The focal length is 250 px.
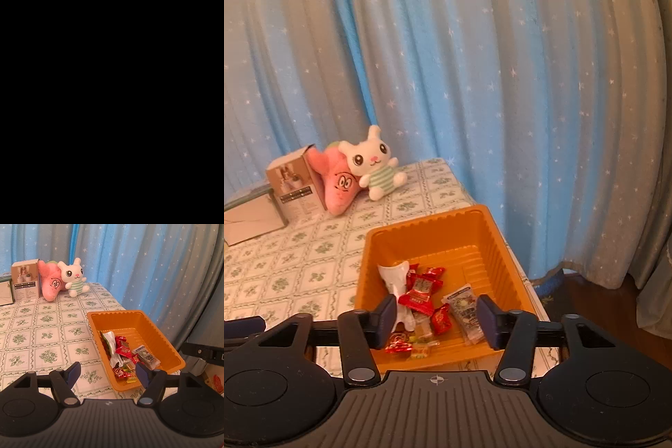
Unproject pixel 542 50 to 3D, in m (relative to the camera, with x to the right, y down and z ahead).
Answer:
(0.301, -0.546, 0.635)

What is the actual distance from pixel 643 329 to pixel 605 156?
2.717 feet

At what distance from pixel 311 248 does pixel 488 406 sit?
23.37 inches

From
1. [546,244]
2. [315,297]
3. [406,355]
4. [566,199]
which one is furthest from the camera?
[546,244]

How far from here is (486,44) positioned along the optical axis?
0.659 m

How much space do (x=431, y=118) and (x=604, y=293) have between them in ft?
3.781

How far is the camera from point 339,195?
2.094ft

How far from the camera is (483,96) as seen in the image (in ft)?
2.517

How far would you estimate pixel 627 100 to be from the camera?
67.7 centimetres

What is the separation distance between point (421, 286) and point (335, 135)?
714 millimetres

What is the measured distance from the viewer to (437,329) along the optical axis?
0.316 m

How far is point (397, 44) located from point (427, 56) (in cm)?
10.5

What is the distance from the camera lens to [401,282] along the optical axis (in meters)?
0.368

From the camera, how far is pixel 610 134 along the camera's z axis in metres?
0.787

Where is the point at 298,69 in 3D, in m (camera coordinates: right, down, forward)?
(-0.524, -0.567, 0.691)

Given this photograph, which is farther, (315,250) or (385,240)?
(315,250)

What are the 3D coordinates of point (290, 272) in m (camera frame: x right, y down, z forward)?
(-0.341, 0.103, 0.482)

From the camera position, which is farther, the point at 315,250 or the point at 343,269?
the point at 315,250

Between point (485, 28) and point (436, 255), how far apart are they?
0.698 m

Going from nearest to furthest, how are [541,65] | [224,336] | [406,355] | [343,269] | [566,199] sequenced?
[224,336]
[406,355]
[343,269]
[541,65]
[566,199]

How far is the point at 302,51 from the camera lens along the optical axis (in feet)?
2.093

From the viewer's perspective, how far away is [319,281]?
45.1 centimetres

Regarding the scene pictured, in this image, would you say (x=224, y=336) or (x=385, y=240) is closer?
(x=224, y=336)
